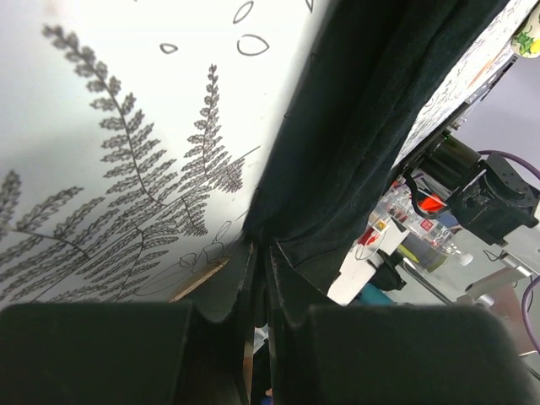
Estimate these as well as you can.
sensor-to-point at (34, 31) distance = 3.7 centimetres
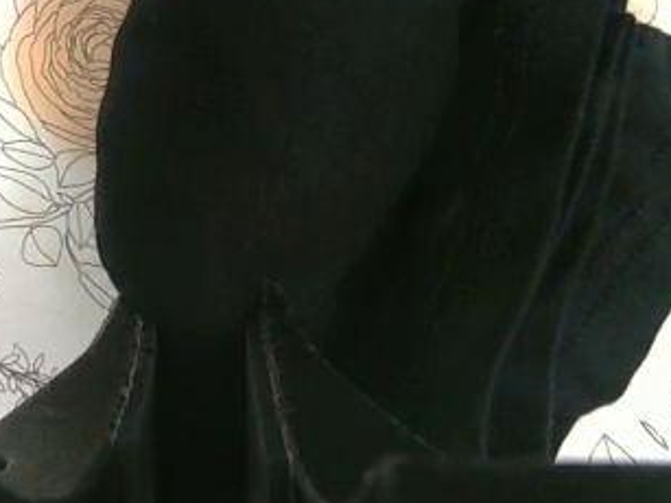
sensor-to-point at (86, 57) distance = 16.4 centimetres
